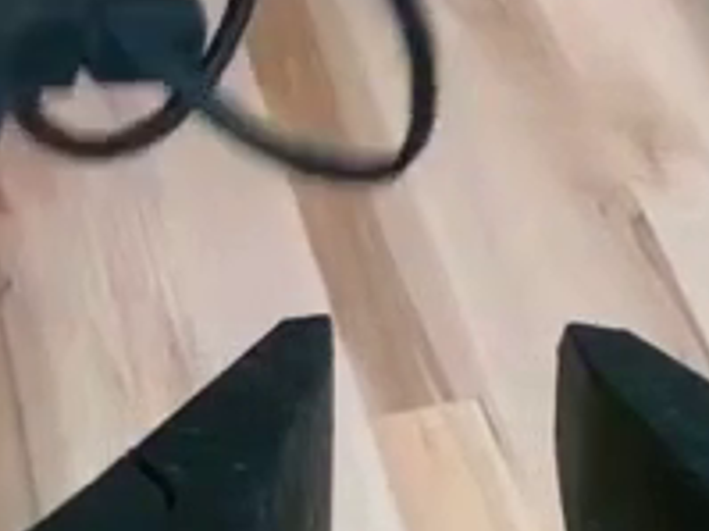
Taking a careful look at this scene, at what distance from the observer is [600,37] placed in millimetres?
468

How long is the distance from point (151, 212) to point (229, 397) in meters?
0.28

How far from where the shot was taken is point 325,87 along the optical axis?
411 mm

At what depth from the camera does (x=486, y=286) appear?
38.9 centimetres

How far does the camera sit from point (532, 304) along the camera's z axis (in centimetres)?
39.1

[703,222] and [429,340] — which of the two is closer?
[429,340]

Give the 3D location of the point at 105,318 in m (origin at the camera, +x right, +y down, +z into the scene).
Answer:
(-0.074, 0.015, 0.341)

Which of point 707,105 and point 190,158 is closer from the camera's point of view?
point 190,158

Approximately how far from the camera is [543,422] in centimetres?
37.0

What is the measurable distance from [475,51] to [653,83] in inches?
3.04

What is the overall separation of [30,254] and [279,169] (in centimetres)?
8.8

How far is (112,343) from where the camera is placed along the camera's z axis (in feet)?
1.11

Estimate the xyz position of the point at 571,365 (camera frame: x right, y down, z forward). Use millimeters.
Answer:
(19, 8, 102)

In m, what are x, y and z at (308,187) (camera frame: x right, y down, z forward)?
(-0.016, -0.027, 0.387)

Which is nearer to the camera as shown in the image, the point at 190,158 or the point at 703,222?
the point at 190,158

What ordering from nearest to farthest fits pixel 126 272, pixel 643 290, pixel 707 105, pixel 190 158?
pixel 126 272 → pixel 190 158 → pixel 643 290 → pixel 707 105

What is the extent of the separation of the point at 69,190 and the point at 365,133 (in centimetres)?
10.7

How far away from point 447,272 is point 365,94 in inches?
2.94

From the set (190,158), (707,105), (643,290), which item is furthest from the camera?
(707,105)

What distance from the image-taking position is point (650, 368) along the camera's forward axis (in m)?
0.10

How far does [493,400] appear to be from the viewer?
1.207 ft

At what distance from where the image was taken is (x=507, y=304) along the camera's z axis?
0.39 metres

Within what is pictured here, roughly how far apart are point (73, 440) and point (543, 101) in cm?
22.1
